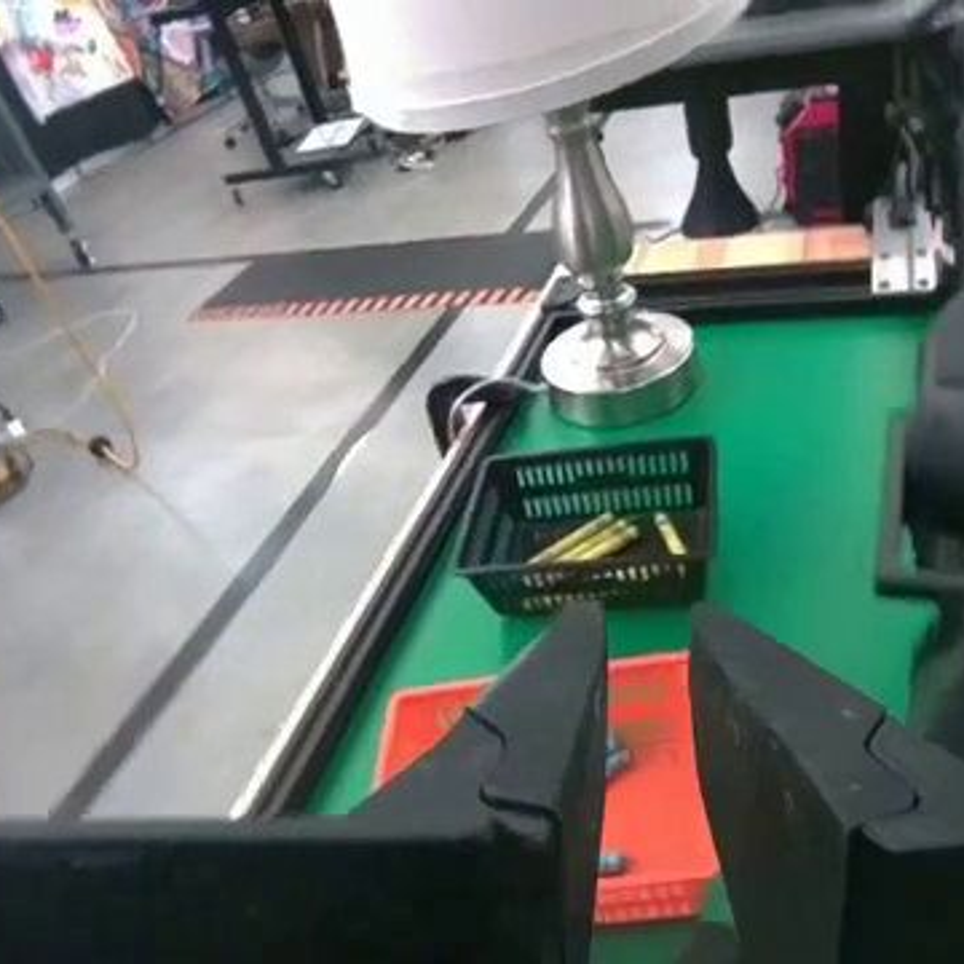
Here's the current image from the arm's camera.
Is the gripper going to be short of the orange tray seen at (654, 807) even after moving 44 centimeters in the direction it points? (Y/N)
N
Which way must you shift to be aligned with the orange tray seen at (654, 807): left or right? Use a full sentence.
For alignment with the orange tray seen at (654, 807), the direction of travel is right.
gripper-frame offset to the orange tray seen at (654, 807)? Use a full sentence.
You'd move 3.0 centimeters to the right, 23.0 centimeters down and 24.3 centimeters forward.
